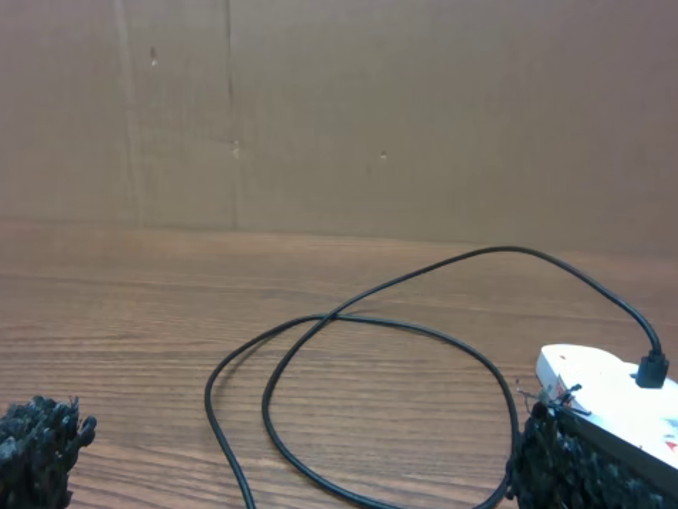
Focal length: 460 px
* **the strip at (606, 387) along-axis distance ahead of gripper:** 16.0 centimetres.
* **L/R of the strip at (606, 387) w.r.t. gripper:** Right.
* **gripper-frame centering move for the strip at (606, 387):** Right by 19.3 centimetres; down by 12.8 centimetres.
